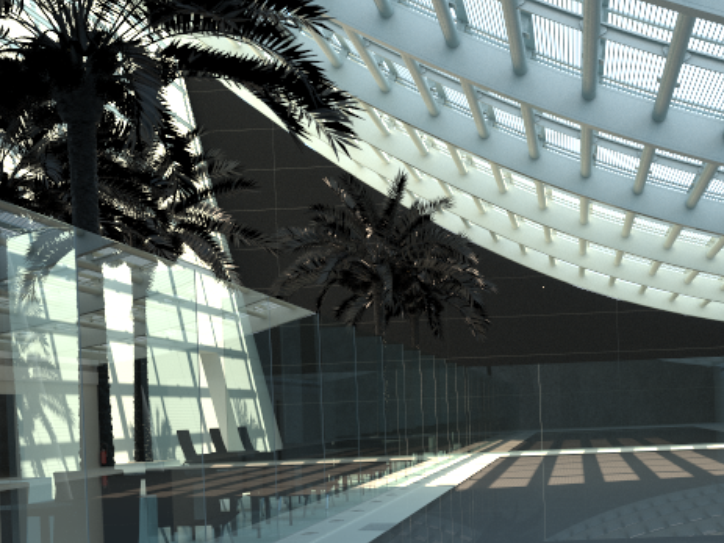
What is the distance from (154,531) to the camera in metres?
10.6

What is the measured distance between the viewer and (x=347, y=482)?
19.3 m

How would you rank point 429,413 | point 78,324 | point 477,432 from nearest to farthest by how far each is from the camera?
point 78,324 → point 429,413 → point 477,432

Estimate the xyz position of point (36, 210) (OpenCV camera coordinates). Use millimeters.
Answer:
(-4295, -767, 19086)

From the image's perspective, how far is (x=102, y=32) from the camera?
12.2 meters

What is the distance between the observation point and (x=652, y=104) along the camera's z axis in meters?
17.8

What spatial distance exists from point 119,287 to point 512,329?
32965 mm

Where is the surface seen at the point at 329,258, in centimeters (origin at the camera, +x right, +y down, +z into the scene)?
(-69, -25, 3040)

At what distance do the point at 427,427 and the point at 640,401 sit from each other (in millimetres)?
12770

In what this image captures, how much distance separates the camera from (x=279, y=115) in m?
14.4

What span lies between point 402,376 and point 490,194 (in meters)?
6.05

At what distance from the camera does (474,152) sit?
24.2 meters

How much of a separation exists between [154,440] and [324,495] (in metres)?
6.98

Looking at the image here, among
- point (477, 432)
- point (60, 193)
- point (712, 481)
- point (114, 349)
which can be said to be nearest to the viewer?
point (114, 349)

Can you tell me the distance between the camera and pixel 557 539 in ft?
45.2

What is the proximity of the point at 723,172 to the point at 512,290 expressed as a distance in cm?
2210

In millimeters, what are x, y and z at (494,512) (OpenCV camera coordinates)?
(1749, 3189, 17836)

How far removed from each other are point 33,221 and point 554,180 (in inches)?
638

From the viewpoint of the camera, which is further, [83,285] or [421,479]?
[421,479]

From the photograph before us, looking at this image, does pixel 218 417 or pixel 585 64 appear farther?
pixel 585 64

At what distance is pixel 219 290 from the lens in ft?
42.7

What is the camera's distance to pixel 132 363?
1037 cm

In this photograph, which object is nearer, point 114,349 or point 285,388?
point 114,349
